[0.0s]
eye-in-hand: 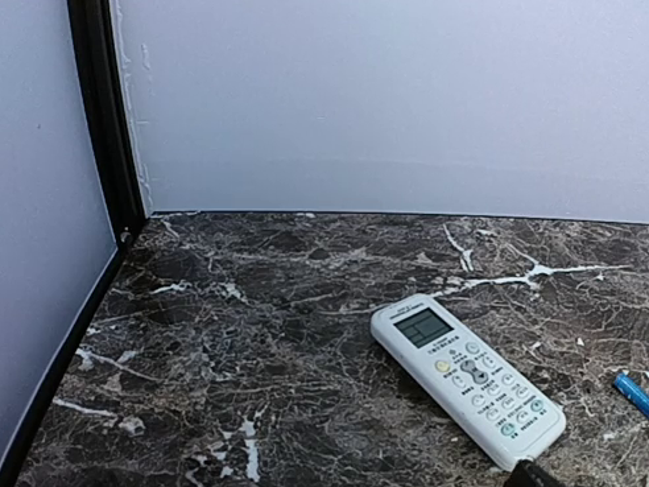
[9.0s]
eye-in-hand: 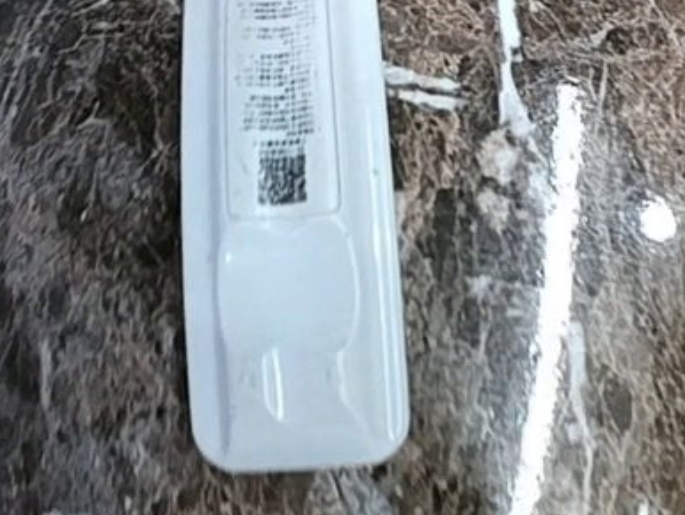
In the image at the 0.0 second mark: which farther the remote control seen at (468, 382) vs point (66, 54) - Point (66, 54).
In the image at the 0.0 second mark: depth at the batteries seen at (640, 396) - 23 centimeters.
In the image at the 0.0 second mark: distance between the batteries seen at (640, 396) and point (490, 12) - 34 centimeters.
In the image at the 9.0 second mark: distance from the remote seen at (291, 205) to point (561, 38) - 9 centimeters.
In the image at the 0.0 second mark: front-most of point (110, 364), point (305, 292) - Point (110, 364).
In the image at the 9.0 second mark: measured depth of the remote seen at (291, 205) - 13 centimeters.
